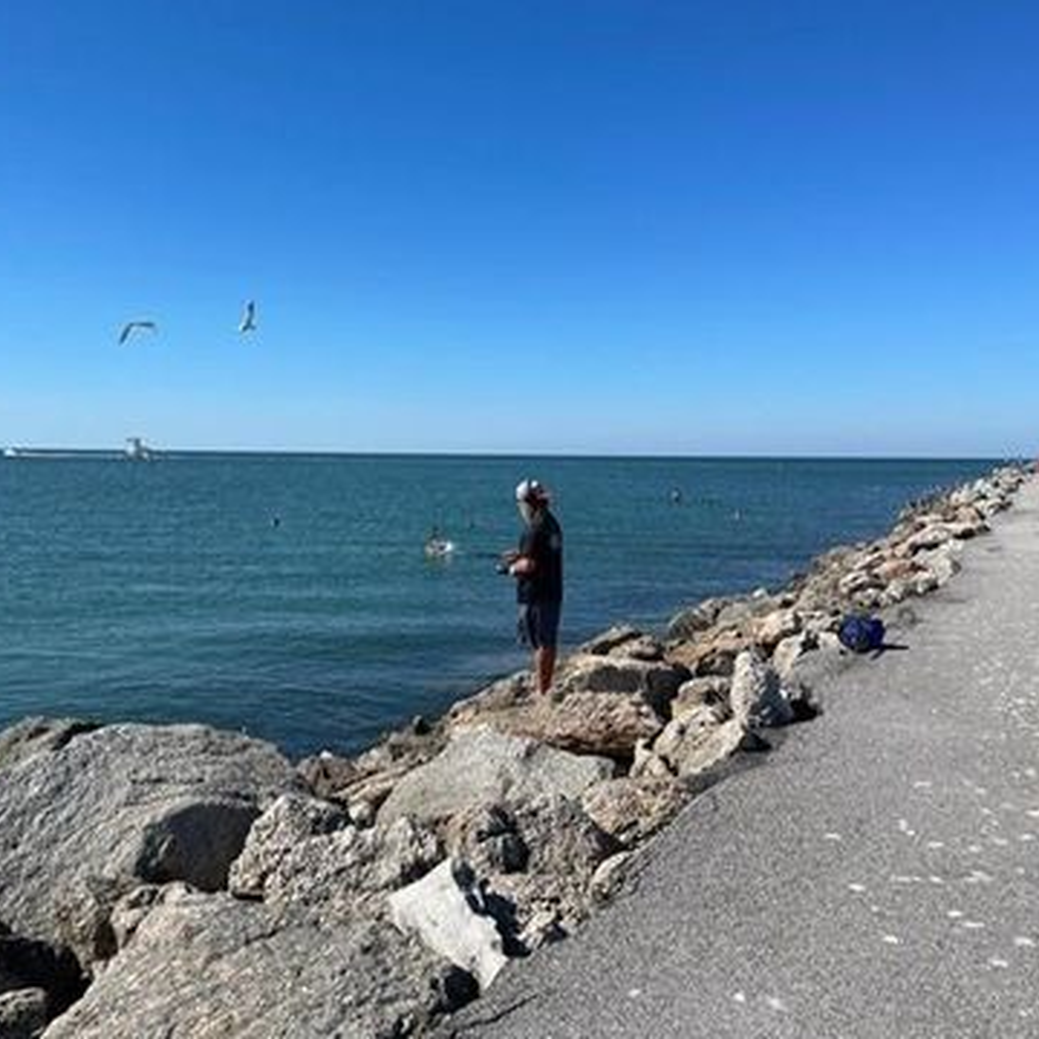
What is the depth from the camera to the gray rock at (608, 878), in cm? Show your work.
Edge pixels: (589, 899), (635, 853)
True size parallel to the image plane ≈ 31.1 cm
Size in pixels = √((635 − 589)² + (899 − 853)²) = 65 px
Focal length ≈ 1200 px
Depth = focal length × true size ÷ size in pixels = 1200 × 31.1 ÷ 65 = 574.2 cm
